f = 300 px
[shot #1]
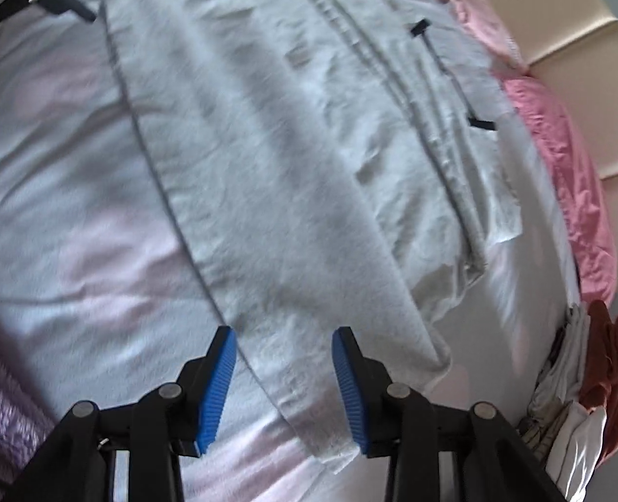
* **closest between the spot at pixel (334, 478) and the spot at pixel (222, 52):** spot at pixel (334, 478)
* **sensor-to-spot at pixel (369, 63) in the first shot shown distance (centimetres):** 26.6
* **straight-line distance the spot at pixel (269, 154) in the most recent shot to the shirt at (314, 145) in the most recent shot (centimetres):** 3.1
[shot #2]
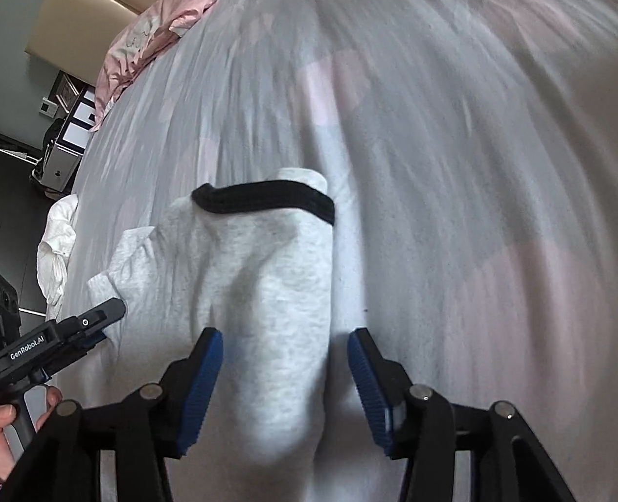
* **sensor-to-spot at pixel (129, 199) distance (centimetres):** 33.7
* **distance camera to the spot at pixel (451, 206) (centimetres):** 11.2
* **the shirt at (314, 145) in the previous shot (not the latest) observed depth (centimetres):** 19.2
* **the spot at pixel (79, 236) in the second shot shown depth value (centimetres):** 49.9
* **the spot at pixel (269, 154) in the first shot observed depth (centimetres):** 18.7
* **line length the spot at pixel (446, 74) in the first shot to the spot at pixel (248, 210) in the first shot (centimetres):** 38.6
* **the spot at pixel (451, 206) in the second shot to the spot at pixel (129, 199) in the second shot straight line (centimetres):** 37.0
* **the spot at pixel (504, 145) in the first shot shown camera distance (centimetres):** 40.2
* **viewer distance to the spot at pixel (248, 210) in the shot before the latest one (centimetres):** 17.5
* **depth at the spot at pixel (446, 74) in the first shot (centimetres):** 35.7
